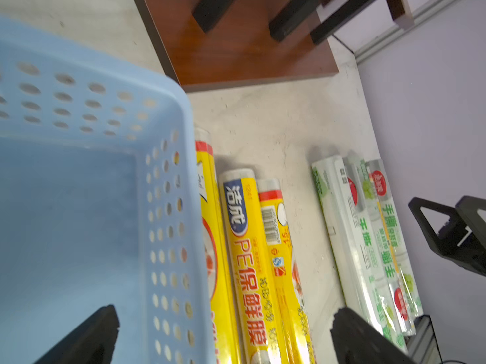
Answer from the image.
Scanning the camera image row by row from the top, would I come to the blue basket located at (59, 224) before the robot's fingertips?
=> Yes.
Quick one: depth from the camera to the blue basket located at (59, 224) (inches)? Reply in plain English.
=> The camera is 6.2 inches from the blue basket located at (59, 224).
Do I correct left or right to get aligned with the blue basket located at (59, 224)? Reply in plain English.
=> Left for the blue basket located at (59, 224).
